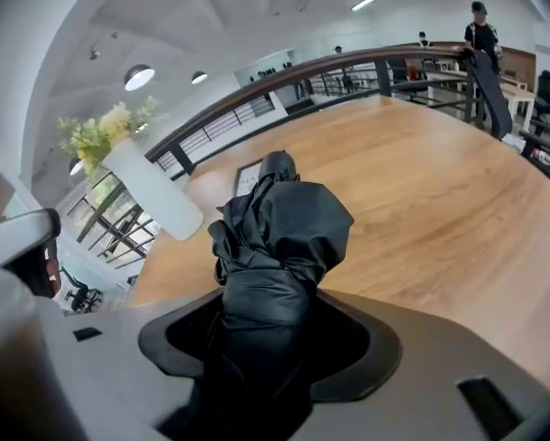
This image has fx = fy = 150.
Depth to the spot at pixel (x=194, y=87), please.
It's about 4.284 meters away.
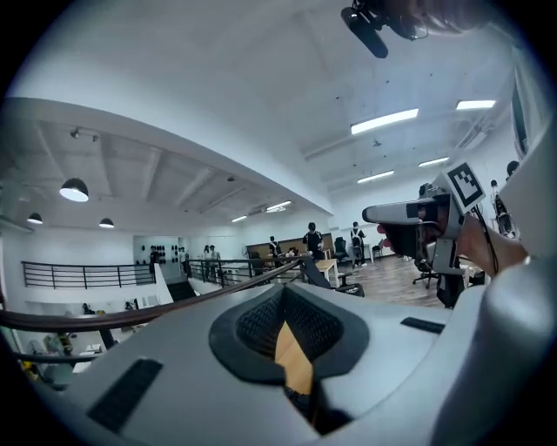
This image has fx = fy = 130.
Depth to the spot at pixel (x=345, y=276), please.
It's about 2.030 meters away.
